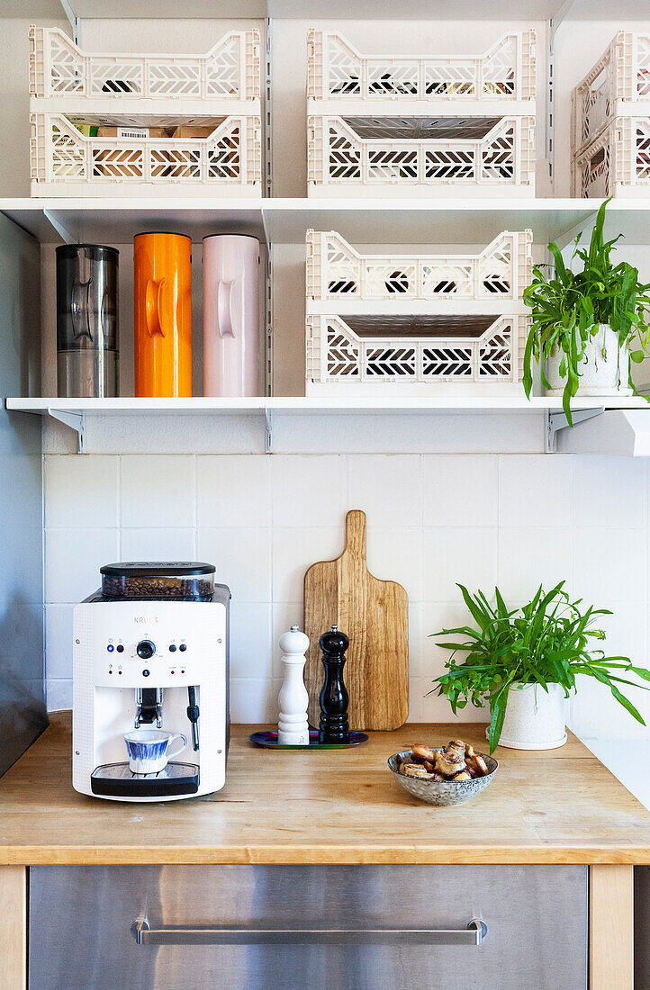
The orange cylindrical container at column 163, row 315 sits 2.22m from the camera.
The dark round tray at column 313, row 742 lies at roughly 2.33m from the camera.
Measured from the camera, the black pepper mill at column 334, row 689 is 2.34m away.
